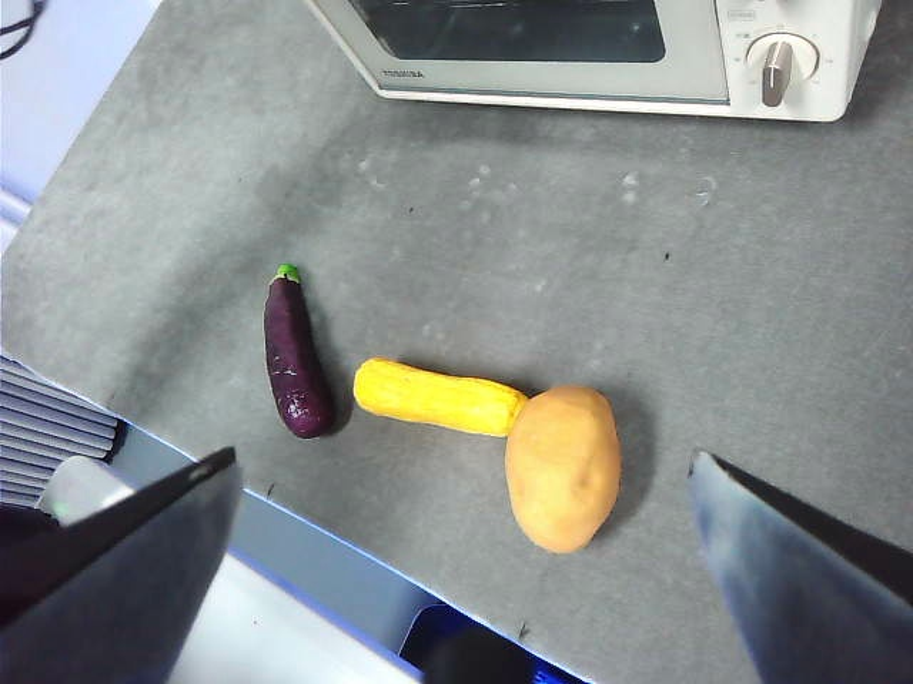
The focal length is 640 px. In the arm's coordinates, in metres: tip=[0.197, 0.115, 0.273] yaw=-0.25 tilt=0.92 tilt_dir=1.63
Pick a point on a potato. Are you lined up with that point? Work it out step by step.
Potato: pixel (562, 459)
Going straight down, the gripper lands at: (646, 602)
Error right in the image ≈ -0.026 m
Error up in the image ≈ 0.065 m
Image right, in the arm's axes = (cos(yaw), sin(yaw)) = (cos(-0.25), sin(-0.25)) = (0.969, -0.247)
Image up, in the arm's axes = (-sin(yaw), cos(yaw)) = (0.247, 0.969)
Move = error right × image right + error up × image up = -0.026 × (0.969, -0.247) + 0.065 × (0.247, 0.969) = (-0.009, 0.069) m
New position = tip + move = (0.197, 0.115) + (-0.009, 0.069) = (0.188, 0.184) m
Distance to move = √((-0.009)² + 0.069²) = 0.070 m
Lined up (within 0.02 m)? 0.070 ≥ 0.02, so no
